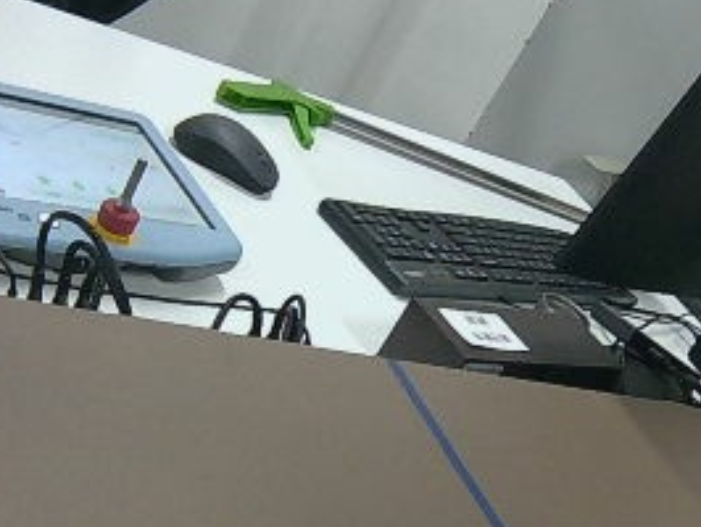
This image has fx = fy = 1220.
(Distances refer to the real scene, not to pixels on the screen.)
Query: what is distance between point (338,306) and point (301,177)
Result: approx. 250 millimetres
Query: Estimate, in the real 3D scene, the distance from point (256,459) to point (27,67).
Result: approx. 646 millimetres
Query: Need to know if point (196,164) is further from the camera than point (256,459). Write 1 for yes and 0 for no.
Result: 1
